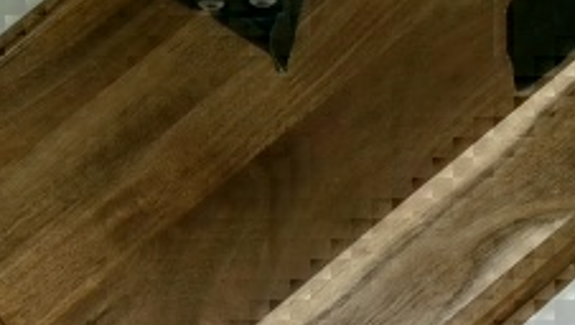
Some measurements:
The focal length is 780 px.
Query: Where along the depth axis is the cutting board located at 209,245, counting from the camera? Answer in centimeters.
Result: 43.1
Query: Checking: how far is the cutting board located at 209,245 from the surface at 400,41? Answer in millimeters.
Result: 159
